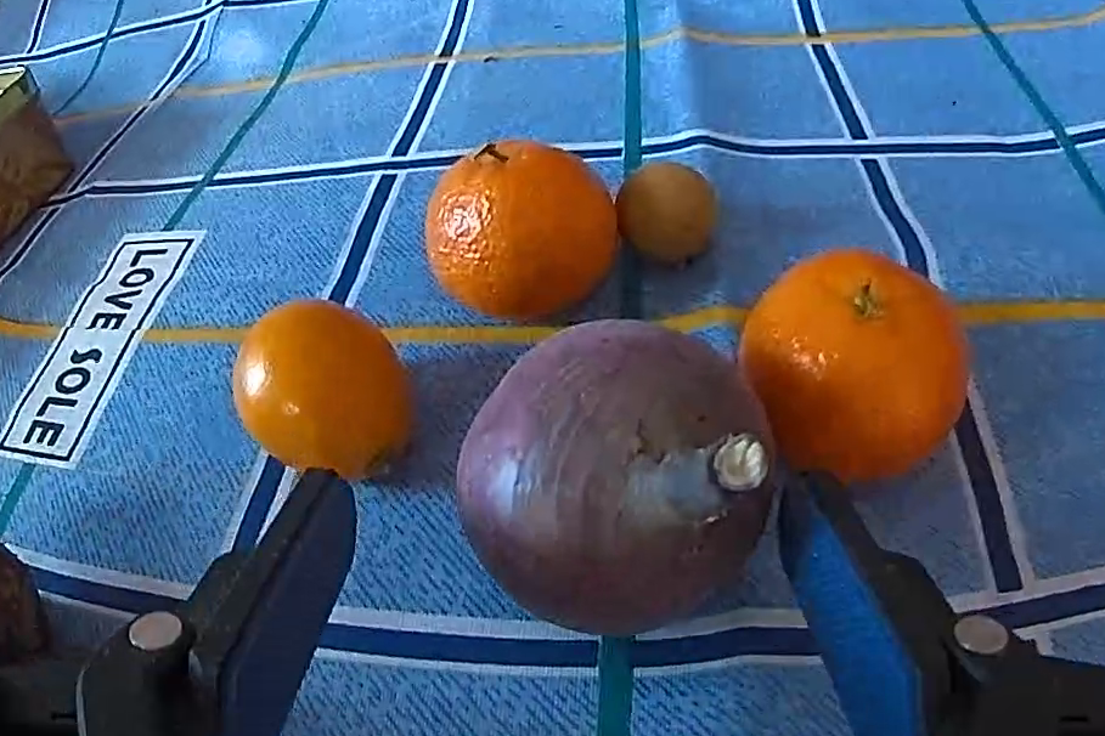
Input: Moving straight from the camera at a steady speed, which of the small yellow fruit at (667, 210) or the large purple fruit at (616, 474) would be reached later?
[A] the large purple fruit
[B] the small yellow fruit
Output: B
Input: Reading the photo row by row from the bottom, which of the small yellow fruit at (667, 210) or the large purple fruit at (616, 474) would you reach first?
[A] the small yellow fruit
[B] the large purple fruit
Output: B
